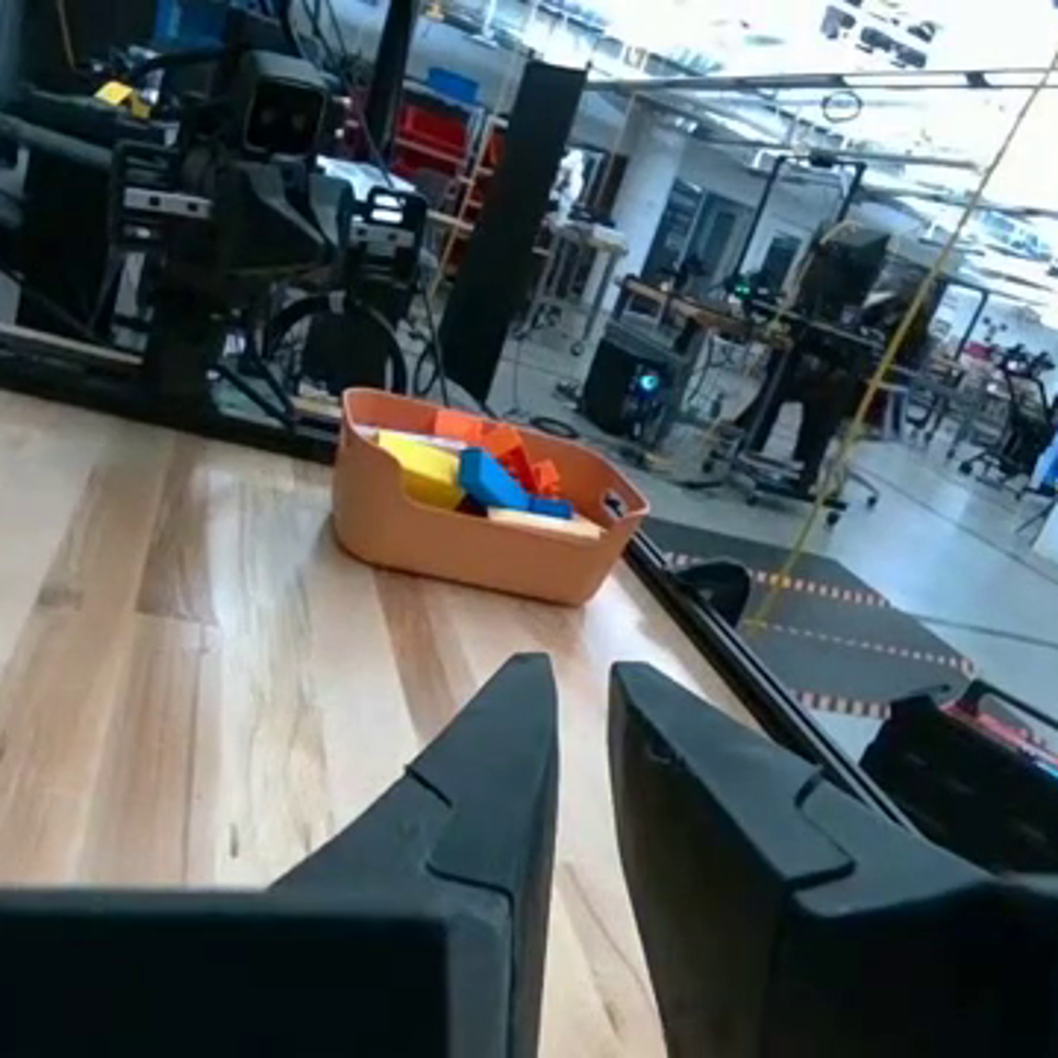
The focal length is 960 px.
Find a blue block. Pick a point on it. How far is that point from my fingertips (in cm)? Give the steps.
Where the fingertips would meet: at (589, 700), depth: about 10.9 cm
Blue block: at (489, 483), depth: about 59.9 cm
Forward = object depth - fingertip depth = 59.9 - 10.9 = 49.0 cm
Right of the fingertips: about -1.5 cm
Down from the fingertips: about -5.2 cm
Total distance = sqrt(forward^2 + right^2 + down^2) = sqrt(49.0^2 + (-1.5)^2 + (-5.2)^2) = 49.3 cm
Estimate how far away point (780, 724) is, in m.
0.56
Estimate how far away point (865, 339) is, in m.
4.55
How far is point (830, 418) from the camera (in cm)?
478.2
